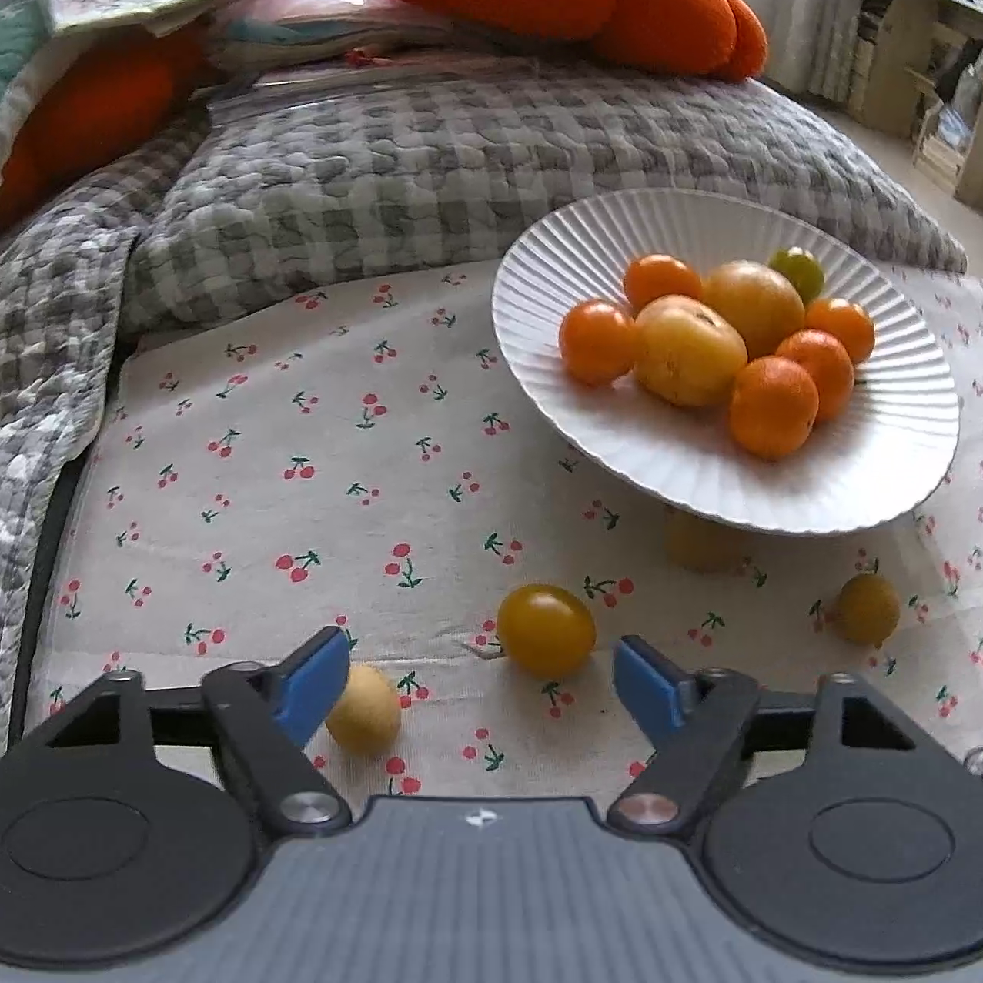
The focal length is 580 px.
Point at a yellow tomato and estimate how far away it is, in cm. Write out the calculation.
Position in the image: (545, 629)
Edges: (501, 602), (588, 657)
Apparent size = sqrt((588 - 501)^2 + (657 - 602)^2) = 103 px
Real size: about 3.3 cm
Distance = focal length * real size / apparent size = 580 * 3.3 / 103 = 18.6 cm
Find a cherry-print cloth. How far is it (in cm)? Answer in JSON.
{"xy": [313, 475], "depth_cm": 23.2}
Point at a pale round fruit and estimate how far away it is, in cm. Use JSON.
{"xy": [363, 710], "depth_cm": 16.2}
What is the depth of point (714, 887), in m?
0.04
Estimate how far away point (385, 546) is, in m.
0.21
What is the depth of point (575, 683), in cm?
18.1
